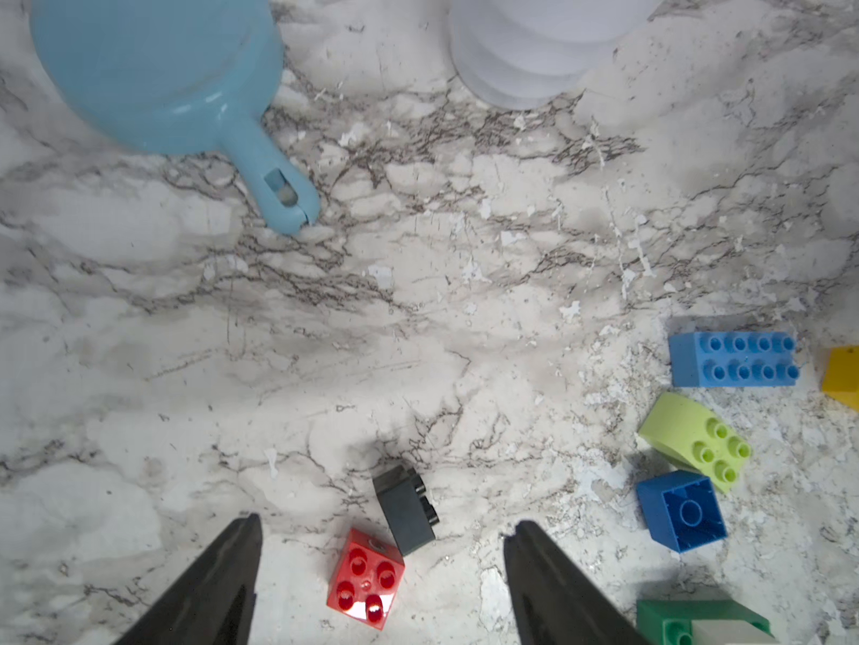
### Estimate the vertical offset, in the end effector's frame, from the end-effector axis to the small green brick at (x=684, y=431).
6.1 centimetres down.

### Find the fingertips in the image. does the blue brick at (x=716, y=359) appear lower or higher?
Higher.

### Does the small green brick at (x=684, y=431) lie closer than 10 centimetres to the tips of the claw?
No.

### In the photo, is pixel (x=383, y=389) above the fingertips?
Yes.

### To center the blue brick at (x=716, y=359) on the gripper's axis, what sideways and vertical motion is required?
20.9 centimetres right, then 2.8 centimetres down.

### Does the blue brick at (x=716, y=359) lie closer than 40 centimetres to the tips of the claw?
Yes.

